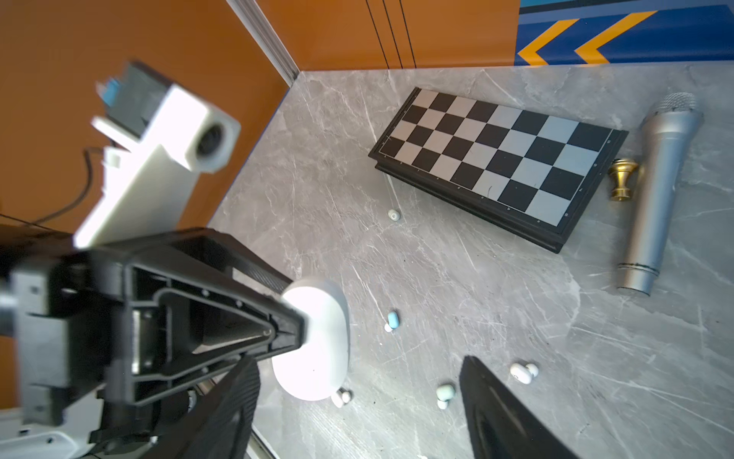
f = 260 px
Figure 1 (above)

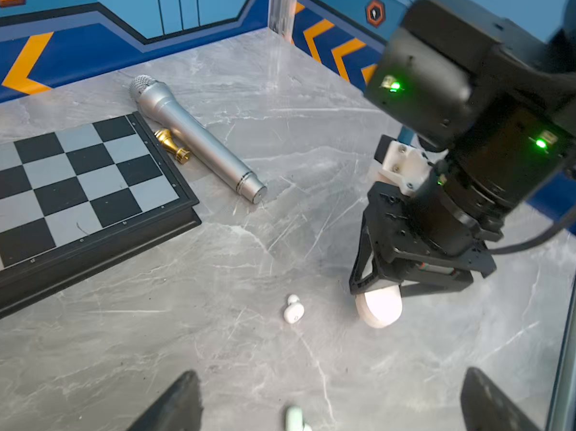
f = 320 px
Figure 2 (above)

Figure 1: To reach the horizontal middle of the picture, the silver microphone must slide left.
